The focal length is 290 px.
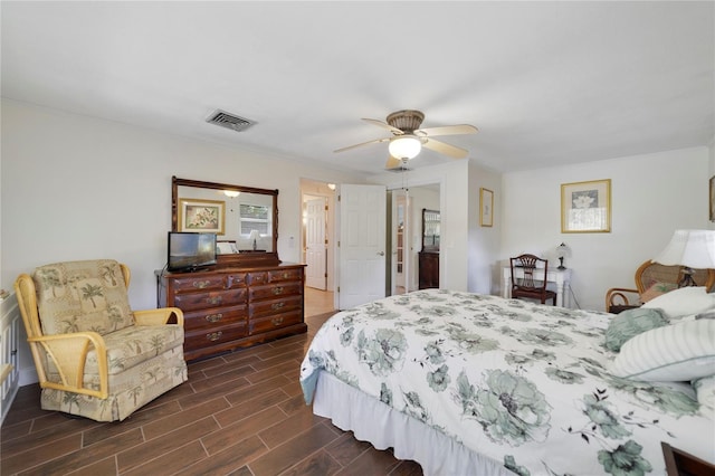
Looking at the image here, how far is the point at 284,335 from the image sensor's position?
11.5 ft

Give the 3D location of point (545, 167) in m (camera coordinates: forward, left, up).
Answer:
(4.47, -2.91, 1.10)

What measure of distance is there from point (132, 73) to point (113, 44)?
1.07 ft

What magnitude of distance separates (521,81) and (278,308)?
3.19 meters

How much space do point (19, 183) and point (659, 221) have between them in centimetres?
673

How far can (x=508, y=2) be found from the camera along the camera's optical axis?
132 cm

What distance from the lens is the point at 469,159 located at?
4.00 metres

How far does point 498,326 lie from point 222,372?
7.77ft

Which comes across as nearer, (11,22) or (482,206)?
(11,22)

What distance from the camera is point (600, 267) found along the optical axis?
4.10 m

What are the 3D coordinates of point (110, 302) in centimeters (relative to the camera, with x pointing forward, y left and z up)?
(237, 203, -53)

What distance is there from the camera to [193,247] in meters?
3.02

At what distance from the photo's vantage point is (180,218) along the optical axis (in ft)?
10.4

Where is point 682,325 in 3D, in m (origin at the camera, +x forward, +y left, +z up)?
(1.08, -1.22, -0.33)

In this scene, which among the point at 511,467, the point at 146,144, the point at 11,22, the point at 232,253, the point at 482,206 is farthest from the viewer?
the point at 482,206

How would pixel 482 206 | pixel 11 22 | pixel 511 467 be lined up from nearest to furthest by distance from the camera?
pixel 511 467 < pixel 11 22 < pixel 482 206

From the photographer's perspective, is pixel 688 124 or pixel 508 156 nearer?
pixel 688 124

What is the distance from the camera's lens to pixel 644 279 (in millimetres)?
3342

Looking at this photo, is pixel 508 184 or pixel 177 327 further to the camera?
pixel 508 184

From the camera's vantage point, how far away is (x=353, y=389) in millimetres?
1808

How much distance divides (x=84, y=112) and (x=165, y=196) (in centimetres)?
93

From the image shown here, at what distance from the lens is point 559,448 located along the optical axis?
3.47ft

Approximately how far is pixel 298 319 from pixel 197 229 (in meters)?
1.60
